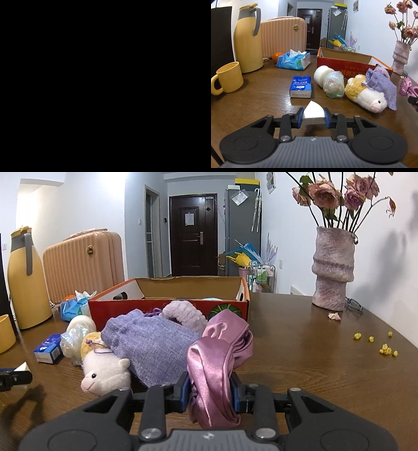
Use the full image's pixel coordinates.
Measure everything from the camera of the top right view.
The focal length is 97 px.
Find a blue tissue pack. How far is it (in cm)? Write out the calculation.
Pixel: (301, 86)
Endpoints: (290, 87), (311, 87)
Size in pixels = 311 - 290 = 21 px
Real size ≈ 5.3 cm
Depth = focal length · real size / size in pixels = 97 · 5.3 / 21 = 24.5 cm
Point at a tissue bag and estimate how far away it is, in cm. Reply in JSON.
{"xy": [293, 60], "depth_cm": 38.0}
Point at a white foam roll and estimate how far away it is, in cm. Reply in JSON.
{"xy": [322, 75], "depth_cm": 25.4}
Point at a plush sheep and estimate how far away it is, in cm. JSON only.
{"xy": [366, 95], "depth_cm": 19.5}
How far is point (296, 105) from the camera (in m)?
0.218
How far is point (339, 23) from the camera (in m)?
2.436
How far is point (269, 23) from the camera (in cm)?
39.5
